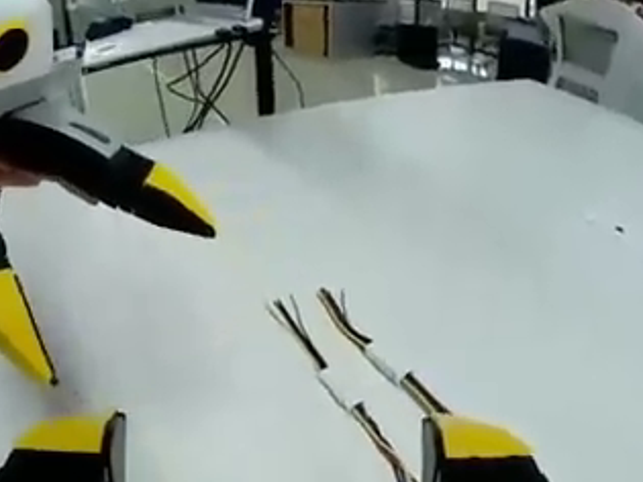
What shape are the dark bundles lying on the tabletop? They are long and thin, with frayed, splayed ends.
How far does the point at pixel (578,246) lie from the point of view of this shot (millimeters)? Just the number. 370
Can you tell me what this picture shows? Yellow and black gripper jaws reach over a white tabletop where two thin bundles of wires or cable-like strands lie, with another yellow and black gripper at the left and an office or lab space behind.
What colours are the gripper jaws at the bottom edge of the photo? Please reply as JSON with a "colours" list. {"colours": ["yellow", "black"]}
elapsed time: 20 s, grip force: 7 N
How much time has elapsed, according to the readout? 20 s
